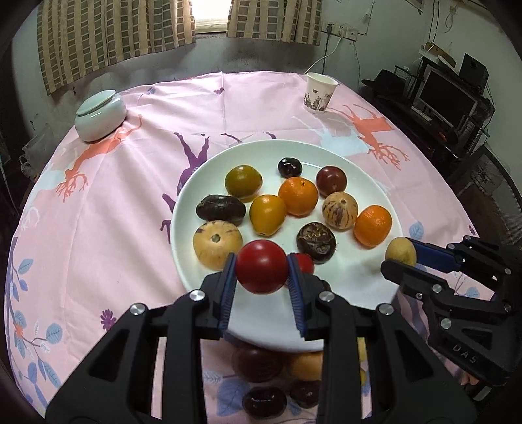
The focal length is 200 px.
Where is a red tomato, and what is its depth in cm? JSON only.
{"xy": [262, 270], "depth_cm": 10.2}
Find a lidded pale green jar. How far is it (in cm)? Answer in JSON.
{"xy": [99, 116], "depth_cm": 28.9}
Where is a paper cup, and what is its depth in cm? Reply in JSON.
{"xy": [320, 93], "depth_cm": 36.5}
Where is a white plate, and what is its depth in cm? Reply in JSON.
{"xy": [356, 277], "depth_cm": 18.9}
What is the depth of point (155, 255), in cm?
19.1
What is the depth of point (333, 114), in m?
0.408
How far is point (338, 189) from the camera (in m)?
0.233
